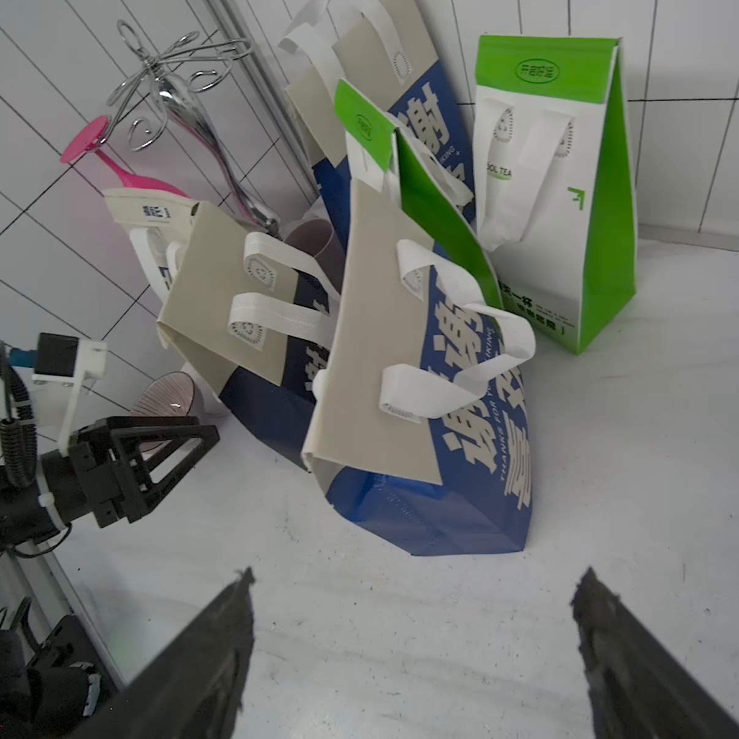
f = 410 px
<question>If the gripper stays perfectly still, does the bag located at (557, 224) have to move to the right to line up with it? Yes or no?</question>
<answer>No</answer>
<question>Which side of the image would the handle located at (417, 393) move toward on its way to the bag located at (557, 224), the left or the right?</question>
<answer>Right</answer>
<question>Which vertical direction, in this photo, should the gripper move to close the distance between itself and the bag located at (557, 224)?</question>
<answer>Up</answer>
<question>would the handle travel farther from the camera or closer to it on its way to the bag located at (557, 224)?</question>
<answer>Farther</answer>
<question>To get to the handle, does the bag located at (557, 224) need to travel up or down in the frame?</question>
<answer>Down</answer>
